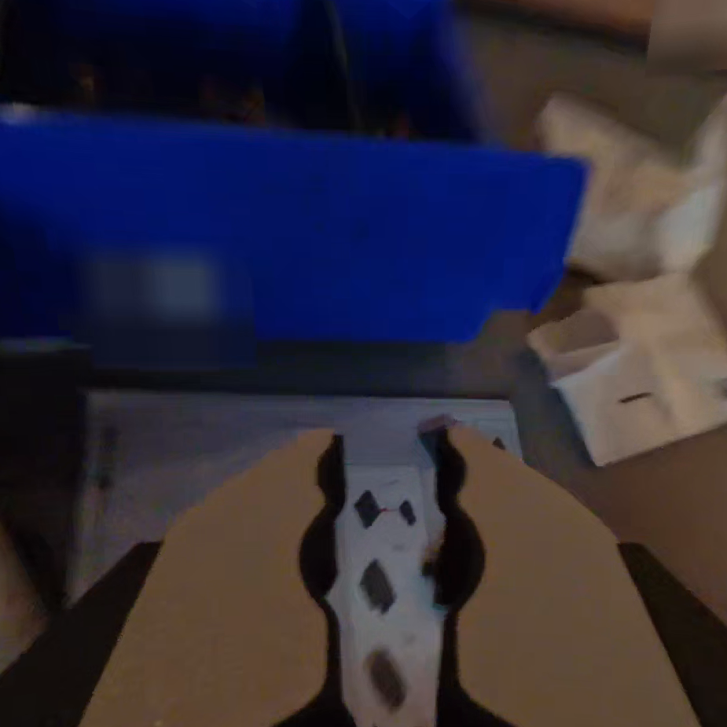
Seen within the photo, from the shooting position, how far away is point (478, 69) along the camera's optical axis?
441mm

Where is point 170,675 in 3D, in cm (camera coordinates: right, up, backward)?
(-2.2, -3.7, -6.9)

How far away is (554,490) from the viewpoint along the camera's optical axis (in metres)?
0.101

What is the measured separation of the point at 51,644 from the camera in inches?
2.94

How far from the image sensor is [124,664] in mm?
71

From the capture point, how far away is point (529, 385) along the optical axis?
29.8 centimetres

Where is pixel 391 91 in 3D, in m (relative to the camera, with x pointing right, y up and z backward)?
(0.019, 0.147, -0.396)

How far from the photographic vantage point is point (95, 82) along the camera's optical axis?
0.353 metres

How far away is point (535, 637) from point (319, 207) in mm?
165

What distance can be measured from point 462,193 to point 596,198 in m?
0.176

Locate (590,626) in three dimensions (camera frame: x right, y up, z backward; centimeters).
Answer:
(2.9, -3.3, -7.3)

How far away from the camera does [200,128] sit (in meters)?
0.187

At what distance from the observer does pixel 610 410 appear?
0.288m

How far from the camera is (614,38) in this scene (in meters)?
0.497
